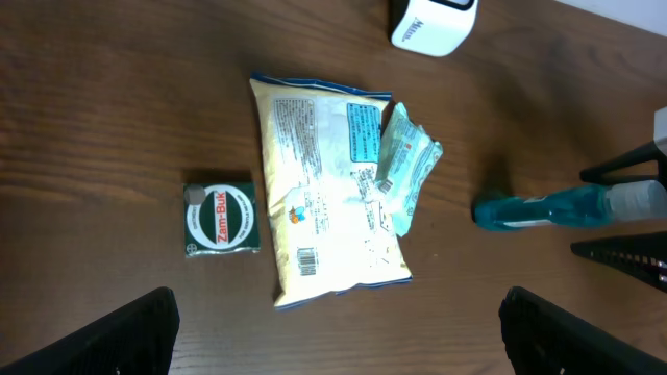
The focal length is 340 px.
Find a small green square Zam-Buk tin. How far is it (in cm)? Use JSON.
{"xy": [221, 203], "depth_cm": 29.4}
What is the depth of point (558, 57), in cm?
52.7
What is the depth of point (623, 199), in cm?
28.3
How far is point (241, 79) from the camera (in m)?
0.345
